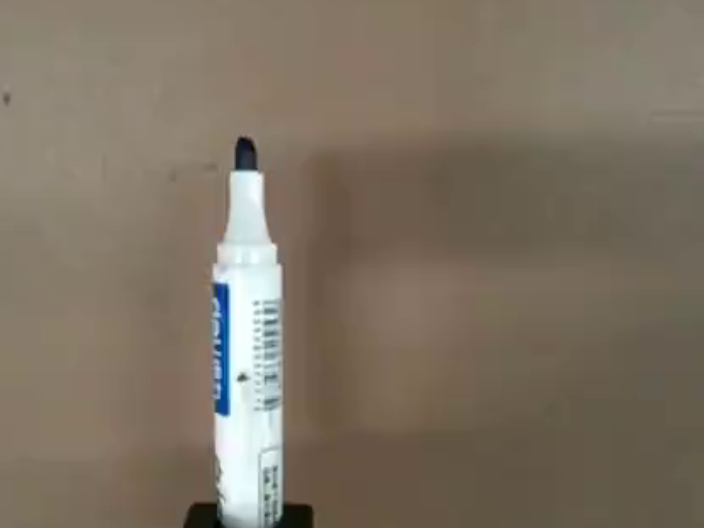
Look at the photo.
The depth of the spot at pixel (384, 455) is 187mm.
From where the picture was taken, the marker at (246, 337) is about 130mm away.
The spot at pixel (124, 331) and the spot at pixel (240, 357) sit about 63mm from each other.
From the camera's viewpoint, the farther of the spot at pixel (331, 389) and the spot at pixel (240, 357) is the spot at pixel (331, 389).
Measured from the camera, the spot at pixel (124, 331) is 178mm away.
Measured from the camera, the spot at pixel (535, 179) is 180mm away.
